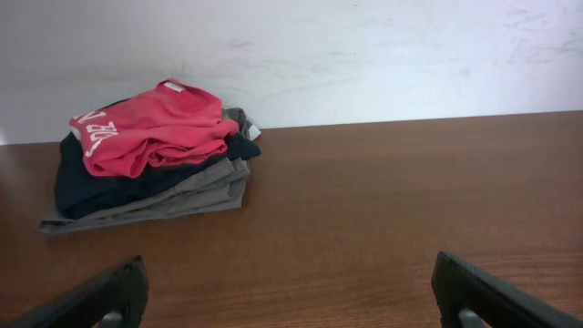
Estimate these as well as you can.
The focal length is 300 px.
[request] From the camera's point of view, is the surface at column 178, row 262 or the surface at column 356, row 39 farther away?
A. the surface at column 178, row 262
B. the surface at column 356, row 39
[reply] B
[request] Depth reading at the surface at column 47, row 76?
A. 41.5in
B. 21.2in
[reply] B
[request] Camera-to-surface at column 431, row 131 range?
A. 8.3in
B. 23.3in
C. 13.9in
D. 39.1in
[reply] B
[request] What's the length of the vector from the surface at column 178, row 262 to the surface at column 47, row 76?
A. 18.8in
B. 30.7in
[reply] A
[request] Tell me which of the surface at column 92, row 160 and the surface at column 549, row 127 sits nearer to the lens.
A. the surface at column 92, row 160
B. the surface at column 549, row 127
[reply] A
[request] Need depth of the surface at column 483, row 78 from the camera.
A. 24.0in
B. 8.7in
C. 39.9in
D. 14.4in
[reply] A
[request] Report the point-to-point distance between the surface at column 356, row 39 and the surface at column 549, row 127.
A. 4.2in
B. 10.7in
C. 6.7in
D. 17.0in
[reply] D
